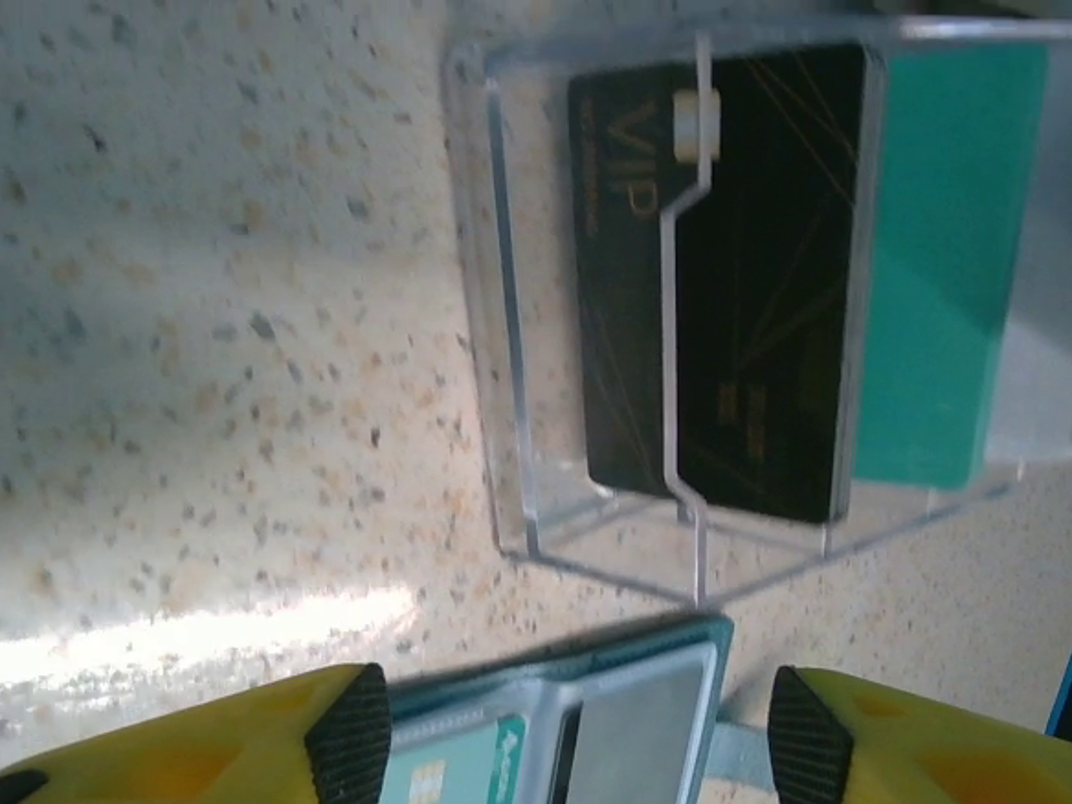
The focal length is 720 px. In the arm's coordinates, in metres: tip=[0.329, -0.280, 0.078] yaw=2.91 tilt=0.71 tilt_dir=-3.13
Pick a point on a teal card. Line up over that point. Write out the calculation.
Teal card: pixel (962, 111)
Spot straight below the gripper: (366, 532)
Error right in the picture ≈ 0.089 m
Error up in the picture ≈ 0.077 m
Picture right, in the arm's axes = (cos(yaw), sin(yaw)) = (cos(2.91), sin(2.91)) = (-0.973, 0.230)
Picture up, in the arm's axes = (-sin(yaw), cos(yaw)) = (-0.230, -0.973)
Move = error right * picture right + error up * picture up = 0.089 * (-0.973, 0.230) + 0.077 * (-0.230, -0.973) = (-0.104, -0.054) m
New position = tip + move = (0.329, -0.280) + (-0.104, -0.054) = (0.225, -0.334) m
Length of the move = sqrt((-0.104)^2 + (-0.054)^2) = 0.117 m
Lined up before moving (within 0.02 m)? 0.117 >= 0.02, so no
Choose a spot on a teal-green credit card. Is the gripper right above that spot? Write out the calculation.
Teal-green credit card: pixel (448, 793)
Spot straight below the gripper: (366, 532)
Error right in the picture ≈ 0.009 m
Error up in the picture ≈ -0.064 m
Picture right, in the arm's axes = (cos(yaw), sin(yaw)) = (cos(2.91), sin(2.91)) = (-0.973, 0.230)
Picture up, in the arm's axes = (-sin(yaw), cos(yaw)) = (-0.230, -0.973)
Move = error right * picture right + error up * picture up = 0.009 * (-0.973, 0.230) + (-0.064) * (-0.230, -0.973) = (0.006, 0.064) m
New position = tip + move = (0.329, -0.280) + (0.006, 0.064) = (0.335, -0.216) m
Length of the move = sqrt(0.006^2 + 0.064^2) = 0.064 m
Lined up (within 0.02 m)? 0.064 >= 0.02, so no
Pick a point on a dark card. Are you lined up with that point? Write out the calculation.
Dark card: pixel (762, 248)
Spot straight below the gripper: (366, 532)
Error right in the picture ≈ 0.060 m
Error up in the picture ≈ 0.054 m
Picture right, in the arm's axes = (cos(yaw), sin(yaw)) = (cos(2.91), sin(2.91)) = (-0.973, 0.230)
Picture up, in the arm's axes = (-sin(yaw), cos(yaw)) = (-0.230, -0.973)
Move = error right * picture right + error up * picture up = 0.060 * (-0.973, 0.230) + 0.054 * (-0.230, -0.973) = (-0.071, -0.039) m
New position = tip + move = (0.329, -0.280) + (-0.071, -0.039) = (0.258, -0.319) m
Length of the move = sqrt((-0.071)^2 + (-0.039)^2) = 0.081 m
Lined up (within 0.02 m)? 0.081 >= 0.02, so no
